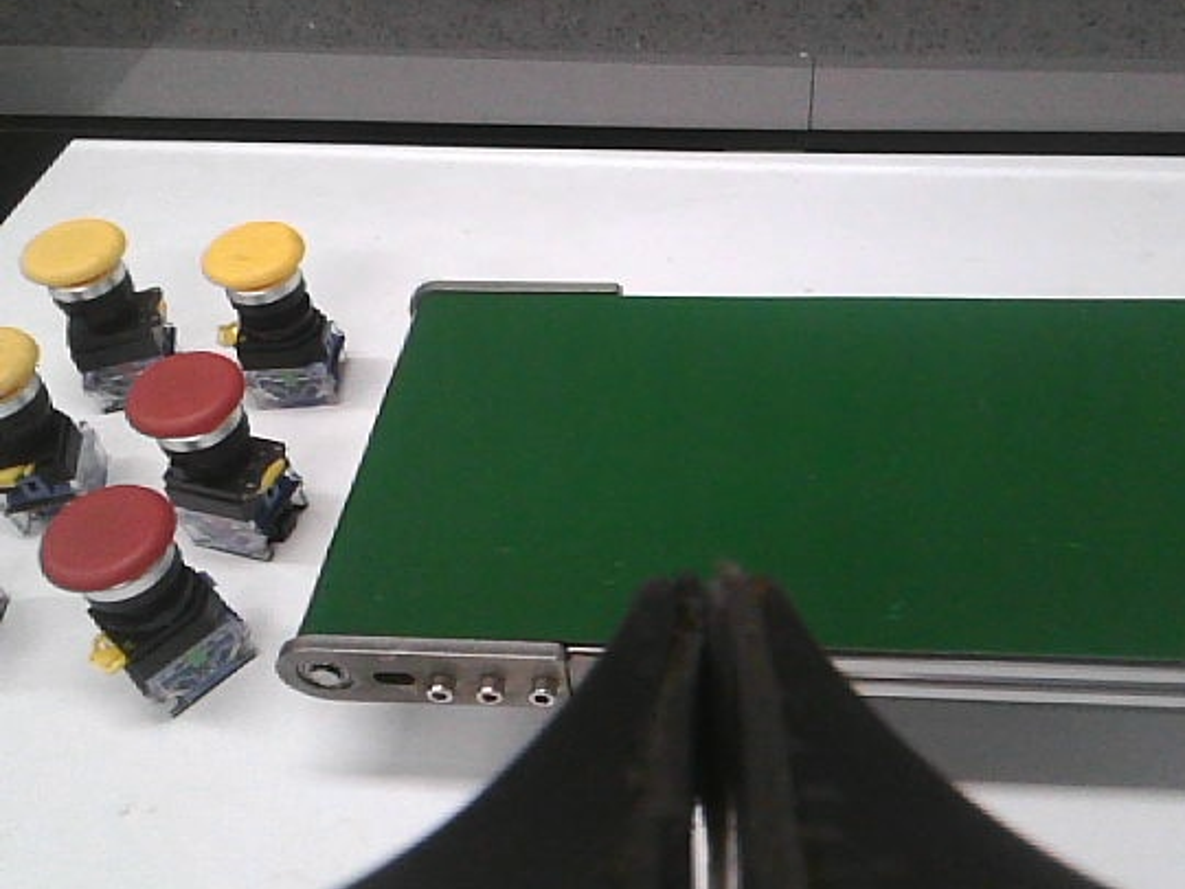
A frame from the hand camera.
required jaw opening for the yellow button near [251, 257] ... 3.7 cm
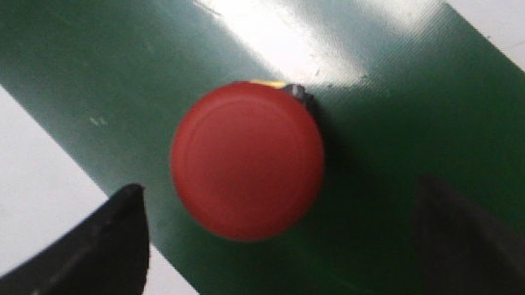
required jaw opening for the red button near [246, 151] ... 3.9 cm
